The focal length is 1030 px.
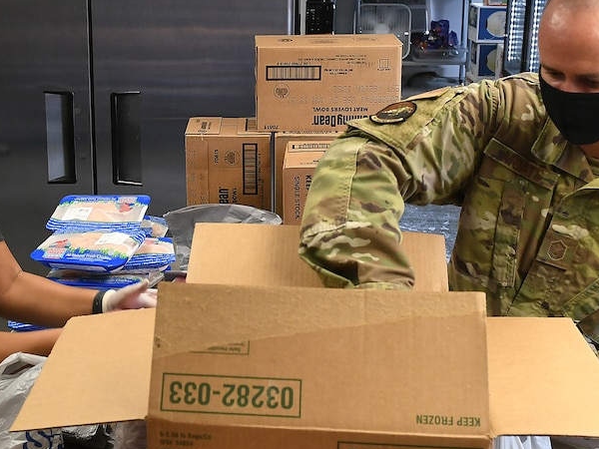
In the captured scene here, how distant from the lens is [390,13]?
904 centimetres

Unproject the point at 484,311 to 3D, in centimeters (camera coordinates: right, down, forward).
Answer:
(20, 10, 114)

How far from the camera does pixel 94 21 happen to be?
396cm

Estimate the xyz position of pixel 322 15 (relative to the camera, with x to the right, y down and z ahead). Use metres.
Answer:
(0.16, -1.51, 7.54)

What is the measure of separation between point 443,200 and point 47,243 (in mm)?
1069

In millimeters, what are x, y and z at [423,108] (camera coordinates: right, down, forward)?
(231, -217, 1964)

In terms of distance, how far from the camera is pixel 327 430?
111 centimetres

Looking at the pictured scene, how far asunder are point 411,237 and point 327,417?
21.9 inches

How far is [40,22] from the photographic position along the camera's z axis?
3.97m

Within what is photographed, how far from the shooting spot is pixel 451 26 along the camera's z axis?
33.5 ft

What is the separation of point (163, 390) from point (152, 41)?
9.87 feet

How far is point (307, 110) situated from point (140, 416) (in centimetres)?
174

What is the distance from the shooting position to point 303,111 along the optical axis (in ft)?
9.27

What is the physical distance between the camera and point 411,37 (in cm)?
902

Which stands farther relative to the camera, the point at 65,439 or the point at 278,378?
the point at 65,439

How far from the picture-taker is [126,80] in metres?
4.02

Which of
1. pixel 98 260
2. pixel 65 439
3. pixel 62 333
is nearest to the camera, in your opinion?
pixel 62 333

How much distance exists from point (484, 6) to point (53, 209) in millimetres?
6349

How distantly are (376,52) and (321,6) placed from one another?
480 cm

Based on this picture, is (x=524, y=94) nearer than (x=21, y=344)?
No

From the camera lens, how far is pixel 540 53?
6.19 ft

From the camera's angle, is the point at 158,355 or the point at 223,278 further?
the point at 223,278

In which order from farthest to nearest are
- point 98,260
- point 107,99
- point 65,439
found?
point 107,99
point 98,260
point 65,439
